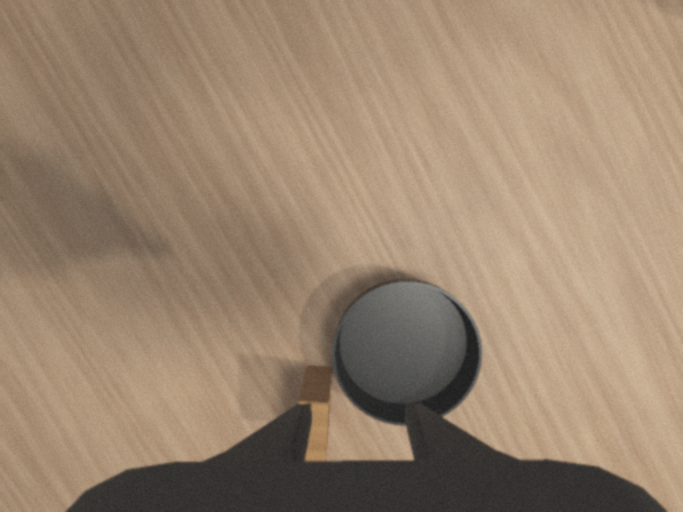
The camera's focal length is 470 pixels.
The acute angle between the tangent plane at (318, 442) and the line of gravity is 88 degrees.
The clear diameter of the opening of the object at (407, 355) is 7.8 cm.
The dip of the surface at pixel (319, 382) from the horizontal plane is 90 degrees.
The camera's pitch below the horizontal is 82 degrees.
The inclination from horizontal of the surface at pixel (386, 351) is 0 degrees.
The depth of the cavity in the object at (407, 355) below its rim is 2.0 cm.
